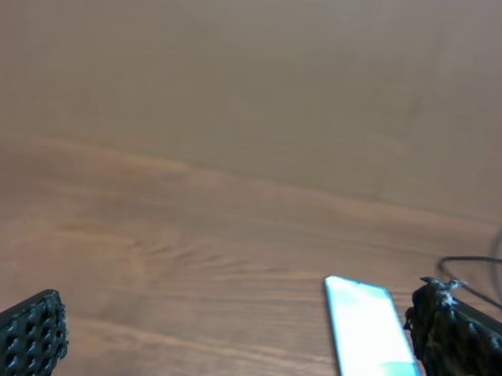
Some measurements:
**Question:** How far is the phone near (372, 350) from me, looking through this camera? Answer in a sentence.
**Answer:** The phone near (372, 350) lies at roughly 31.8 centimetres from the camera.

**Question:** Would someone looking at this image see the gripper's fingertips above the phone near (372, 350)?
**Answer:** Yes.

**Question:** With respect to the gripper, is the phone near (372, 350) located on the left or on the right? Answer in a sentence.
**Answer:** With the gripper as reference, the phone near (372, 350) sits to the right.

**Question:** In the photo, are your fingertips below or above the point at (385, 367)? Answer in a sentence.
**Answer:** The fingertips appear above the point at (385, 367) in the photo.

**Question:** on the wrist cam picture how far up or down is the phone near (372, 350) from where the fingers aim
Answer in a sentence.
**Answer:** Looking through the wrist camera, the vertical separation between the gripper's forward line and the phone near (372, 350) is 20.5 centimetres down.

